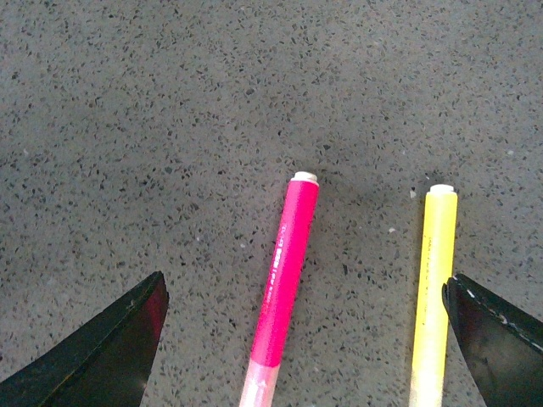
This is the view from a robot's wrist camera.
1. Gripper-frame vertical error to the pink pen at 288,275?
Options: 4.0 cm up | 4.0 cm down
4.0 cm down
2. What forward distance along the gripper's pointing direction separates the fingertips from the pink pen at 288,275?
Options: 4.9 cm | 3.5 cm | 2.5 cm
4.9 cm
